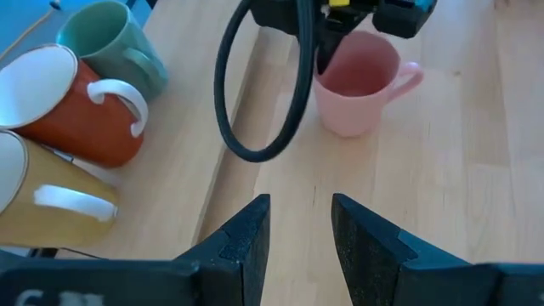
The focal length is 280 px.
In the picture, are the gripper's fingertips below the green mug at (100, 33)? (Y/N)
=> Y.
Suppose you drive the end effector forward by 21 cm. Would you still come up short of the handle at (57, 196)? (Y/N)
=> N.
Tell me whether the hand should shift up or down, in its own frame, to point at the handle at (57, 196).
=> Down.
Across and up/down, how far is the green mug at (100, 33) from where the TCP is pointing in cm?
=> Left by 22.2 cm, up by 8.2 cm.
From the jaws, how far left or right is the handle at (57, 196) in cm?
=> Left by 17.7 cm.
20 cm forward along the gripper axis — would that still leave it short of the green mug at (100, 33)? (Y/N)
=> Y.
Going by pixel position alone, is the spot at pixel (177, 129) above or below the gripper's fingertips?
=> Above.
